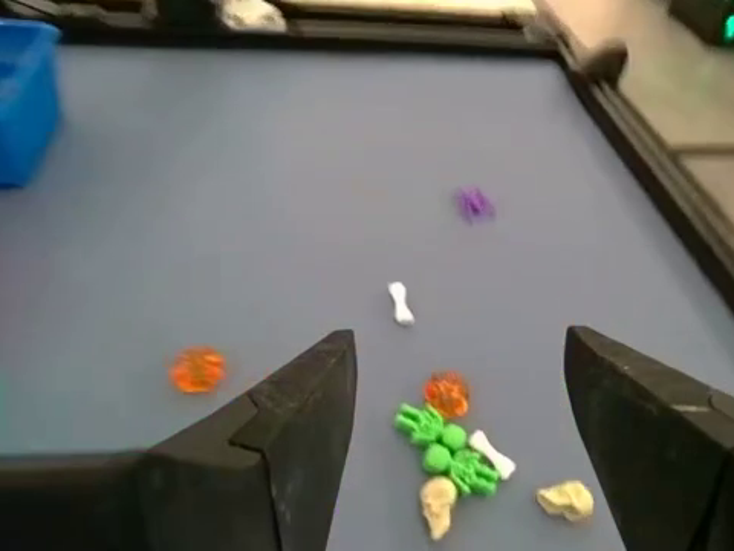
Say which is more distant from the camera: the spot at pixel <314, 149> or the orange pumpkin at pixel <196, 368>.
the spot at pixel <314, 149>
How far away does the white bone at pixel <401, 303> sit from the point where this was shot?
approximately 11.5 in
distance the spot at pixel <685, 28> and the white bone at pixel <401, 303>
approximately 157.9 in
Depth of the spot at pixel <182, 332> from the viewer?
approximately 10.8 in
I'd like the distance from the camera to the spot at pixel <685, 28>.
approximately 125.9 in
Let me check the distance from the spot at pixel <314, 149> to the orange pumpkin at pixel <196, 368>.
approximately 7.9 in
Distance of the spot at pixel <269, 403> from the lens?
approximately 2.8 in
